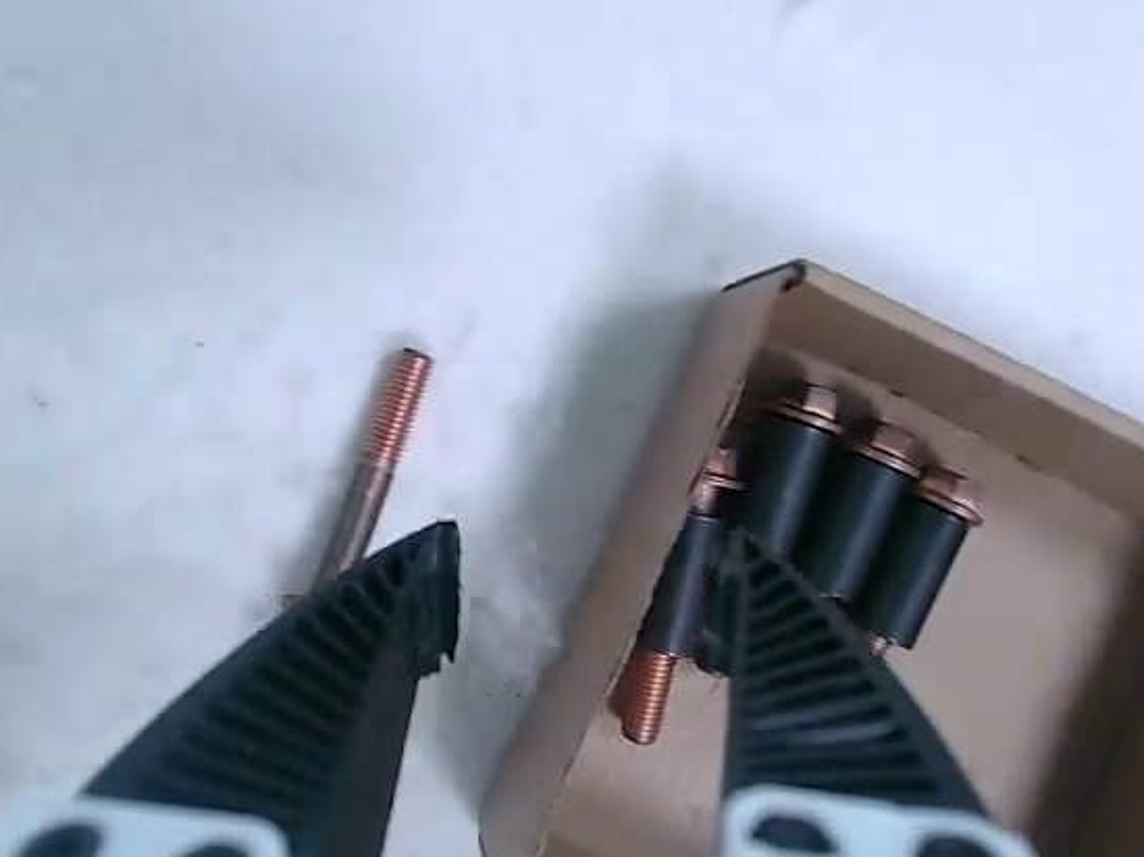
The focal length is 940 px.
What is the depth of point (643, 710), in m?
0.224
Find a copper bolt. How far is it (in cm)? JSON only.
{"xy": [643, 699], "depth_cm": 22.5}
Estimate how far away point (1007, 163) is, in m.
0.240
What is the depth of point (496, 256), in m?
0.228
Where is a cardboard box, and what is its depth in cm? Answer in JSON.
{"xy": [1036, 668], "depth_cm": 24.6}
